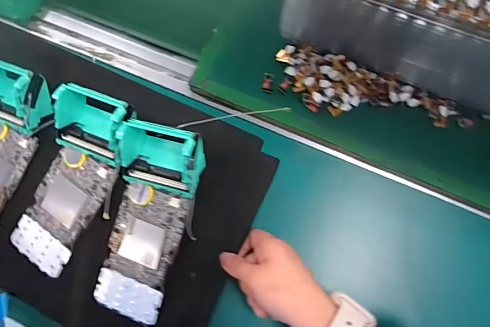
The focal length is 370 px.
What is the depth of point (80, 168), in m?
0.339
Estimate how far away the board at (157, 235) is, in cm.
34.5
